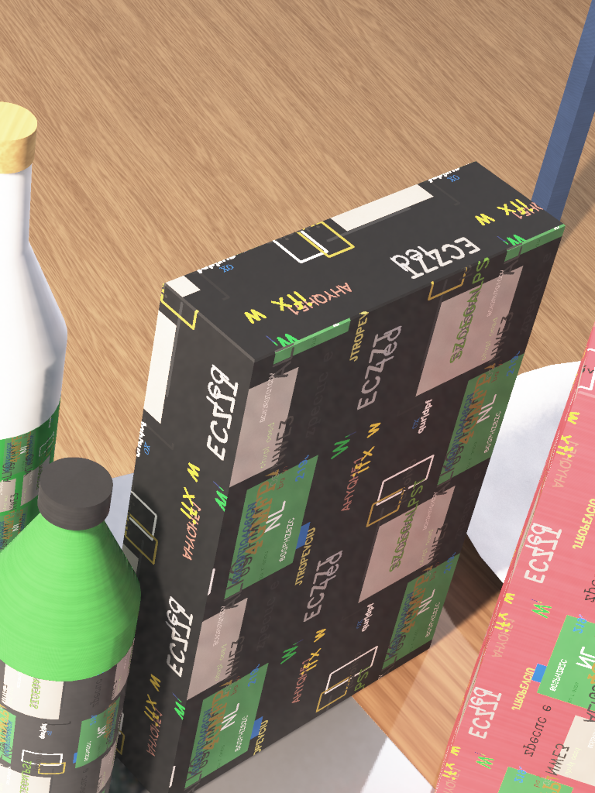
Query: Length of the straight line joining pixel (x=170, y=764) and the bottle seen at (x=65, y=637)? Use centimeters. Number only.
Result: 14
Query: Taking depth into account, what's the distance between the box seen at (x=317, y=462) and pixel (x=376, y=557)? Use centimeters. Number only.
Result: 11
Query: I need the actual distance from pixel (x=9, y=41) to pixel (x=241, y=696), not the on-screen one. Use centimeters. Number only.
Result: 219
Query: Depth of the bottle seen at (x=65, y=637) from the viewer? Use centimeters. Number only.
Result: 78
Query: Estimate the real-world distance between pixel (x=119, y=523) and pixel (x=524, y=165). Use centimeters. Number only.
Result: 196
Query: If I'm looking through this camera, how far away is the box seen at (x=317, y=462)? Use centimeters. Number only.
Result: 80
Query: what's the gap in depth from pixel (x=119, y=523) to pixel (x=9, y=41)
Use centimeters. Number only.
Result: 187
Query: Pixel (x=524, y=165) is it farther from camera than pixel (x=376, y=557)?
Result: yes
